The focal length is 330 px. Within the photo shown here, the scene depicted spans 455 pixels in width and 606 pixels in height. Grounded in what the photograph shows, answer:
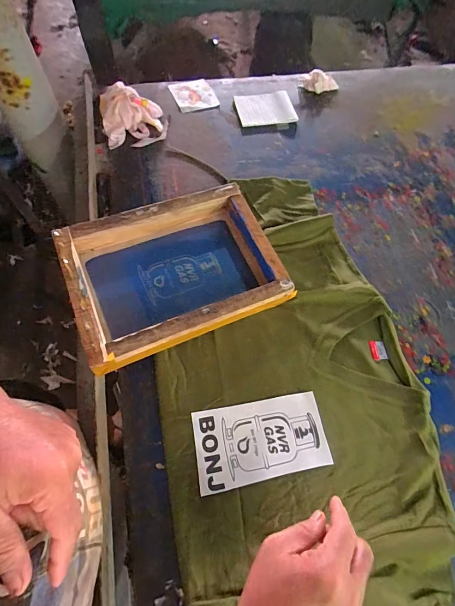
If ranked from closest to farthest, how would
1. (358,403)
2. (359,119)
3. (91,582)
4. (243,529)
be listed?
1. (91,582)
2. (243,529)
3. (358,403)
4. (359,119)

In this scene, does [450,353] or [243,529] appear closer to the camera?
[243,529]

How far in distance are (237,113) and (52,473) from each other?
0.719 meters

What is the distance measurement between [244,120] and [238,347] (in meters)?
0.498

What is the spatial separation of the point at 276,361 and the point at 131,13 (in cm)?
114.6

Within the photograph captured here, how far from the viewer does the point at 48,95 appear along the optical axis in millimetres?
626

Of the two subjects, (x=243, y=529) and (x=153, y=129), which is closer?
(x=243, y=529)

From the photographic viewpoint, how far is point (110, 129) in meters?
0.663

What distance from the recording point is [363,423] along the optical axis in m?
0.460

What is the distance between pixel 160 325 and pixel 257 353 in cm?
15.1

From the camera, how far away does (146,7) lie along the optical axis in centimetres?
100.7

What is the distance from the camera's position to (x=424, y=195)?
25.88 inches

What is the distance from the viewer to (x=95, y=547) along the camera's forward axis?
34.3cm

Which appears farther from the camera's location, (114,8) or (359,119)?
(114,8)

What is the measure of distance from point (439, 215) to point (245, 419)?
0.530 m

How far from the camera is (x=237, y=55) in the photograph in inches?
81.42

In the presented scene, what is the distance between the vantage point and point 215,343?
49.8 centimetres

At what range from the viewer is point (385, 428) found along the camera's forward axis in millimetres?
457

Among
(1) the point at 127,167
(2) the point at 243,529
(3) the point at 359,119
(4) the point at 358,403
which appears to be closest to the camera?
(2) the point at 243,529

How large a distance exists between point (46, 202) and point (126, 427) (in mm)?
1545

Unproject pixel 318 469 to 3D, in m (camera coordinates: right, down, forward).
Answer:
(0.118, 0.216, 0.433)

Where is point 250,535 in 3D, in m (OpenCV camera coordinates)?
(0.028, 0.278, 0.399)

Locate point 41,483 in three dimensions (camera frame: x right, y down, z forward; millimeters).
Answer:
(-136, 132, 244)
